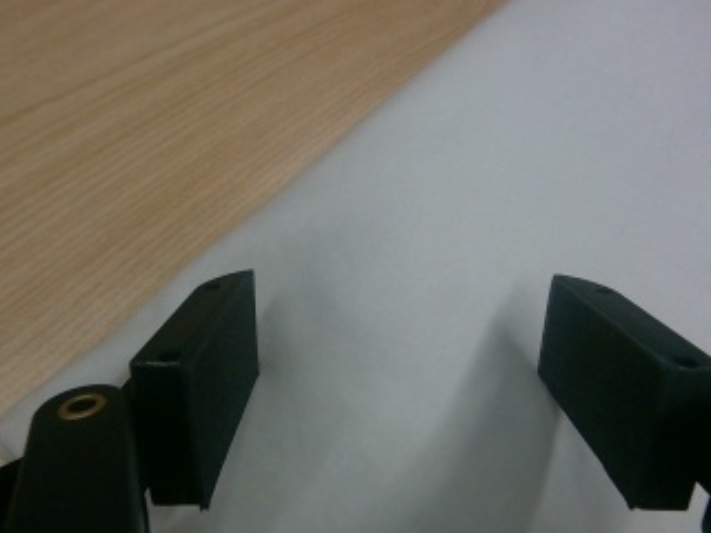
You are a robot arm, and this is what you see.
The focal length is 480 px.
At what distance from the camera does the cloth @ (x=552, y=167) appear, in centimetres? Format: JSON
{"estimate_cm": 15.5}
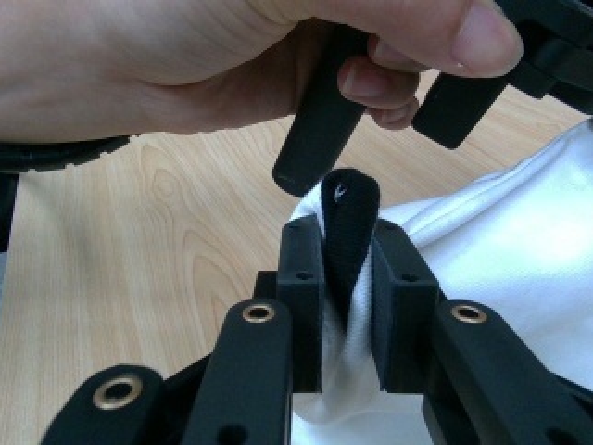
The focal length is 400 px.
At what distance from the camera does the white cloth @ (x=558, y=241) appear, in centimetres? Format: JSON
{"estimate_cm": 9.6}
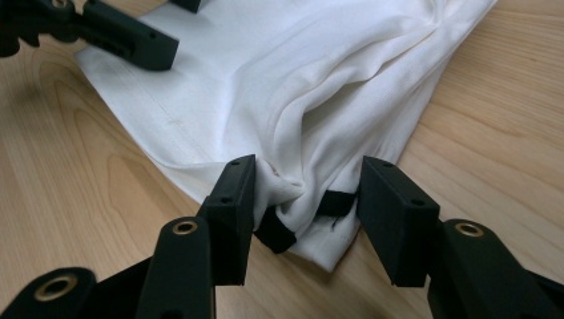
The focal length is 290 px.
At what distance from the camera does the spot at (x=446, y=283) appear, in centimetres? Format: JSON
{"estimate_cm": 6.2}
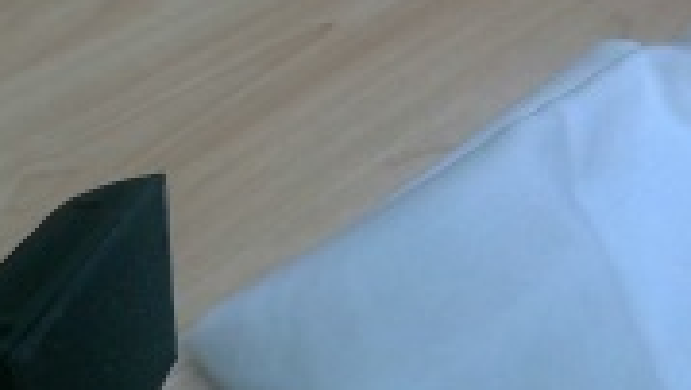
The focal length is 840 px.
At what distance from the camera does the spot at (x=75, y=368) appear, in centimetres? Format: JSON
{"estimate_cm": 7.5}
